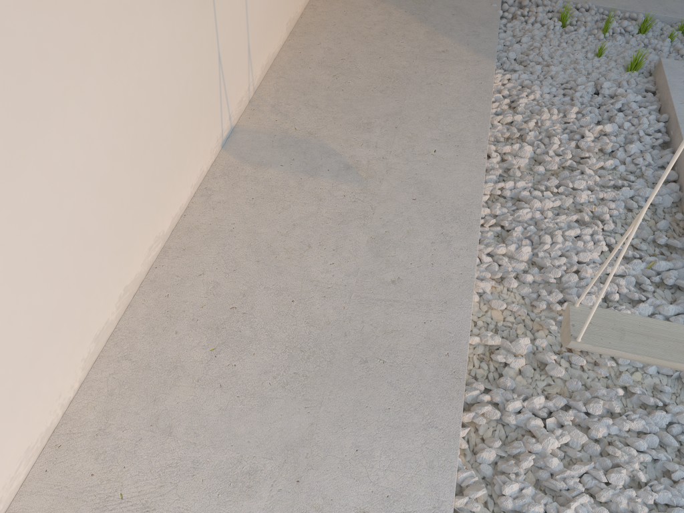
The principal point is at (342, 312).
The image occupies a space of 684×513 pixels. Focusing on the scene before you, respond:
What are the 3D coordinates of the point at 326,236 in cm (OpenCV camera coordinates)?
(-5, -27, 213)

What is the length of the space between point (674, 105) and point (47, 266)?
2.77 metres

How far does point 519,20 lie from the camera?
3.38 metres

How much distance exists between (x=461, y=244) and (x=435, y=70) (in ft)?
4.10

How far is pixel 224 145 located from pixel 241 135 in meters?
0.10

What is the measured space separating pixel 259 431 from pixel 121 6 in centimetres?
116

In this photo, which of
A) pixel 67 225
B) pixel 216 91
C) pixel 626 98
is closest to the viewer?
pixel 67 225

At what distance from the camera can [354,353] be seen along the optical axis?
181 centimetres

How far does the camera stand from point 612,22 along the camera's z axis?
3388 mm

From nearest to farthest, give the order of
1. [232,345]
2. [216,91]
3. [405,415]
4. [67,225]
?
[67,225]
[405,415]
[232,345]
[216,91]

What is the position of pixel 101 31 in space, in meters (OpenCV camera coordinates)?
(-0.58, -0.68, 1.43)

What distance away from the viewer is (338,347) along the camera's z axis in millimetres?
1821

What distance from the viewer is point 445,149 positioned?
8.26ft

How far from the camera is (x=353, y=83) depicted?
282 cm

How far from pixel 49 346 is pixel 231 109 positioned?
1.37 meters

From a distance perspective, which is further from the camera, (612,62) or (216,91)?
(612,62)

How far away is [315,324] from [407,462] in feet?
1.73

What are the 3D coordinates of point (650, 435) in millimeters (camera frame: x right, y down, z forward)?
(903, 361, 1724)

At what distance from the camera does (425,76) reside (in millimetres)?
2900

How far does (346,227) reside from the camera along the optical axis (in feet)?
7.11

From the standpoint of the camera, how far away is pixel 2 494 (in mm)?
1414

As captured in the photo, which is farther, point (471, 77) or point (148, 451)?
point (471, 77)
